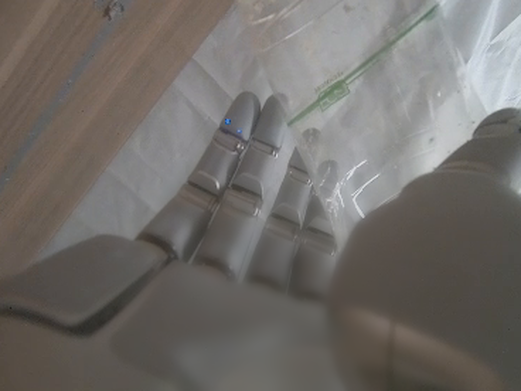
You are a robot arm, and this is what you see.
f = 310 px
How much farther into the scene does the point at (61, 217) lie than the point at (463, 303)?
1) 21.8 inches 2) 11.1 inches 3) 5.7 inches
1
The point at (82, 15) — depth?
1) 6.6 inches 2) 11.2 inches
2
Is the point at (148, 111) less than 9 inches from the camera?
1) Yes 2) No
2
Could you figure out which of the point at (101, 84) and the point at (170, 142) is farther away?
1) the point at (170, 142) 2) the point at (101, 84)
1
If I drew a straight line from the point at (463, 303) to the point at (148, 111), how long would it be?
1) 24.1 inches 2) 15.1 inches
1
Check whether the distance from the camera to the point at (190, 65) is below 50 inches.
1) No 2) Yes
2
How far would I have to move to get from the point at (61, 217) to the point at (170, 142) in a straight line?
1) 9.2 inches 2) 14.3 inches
1
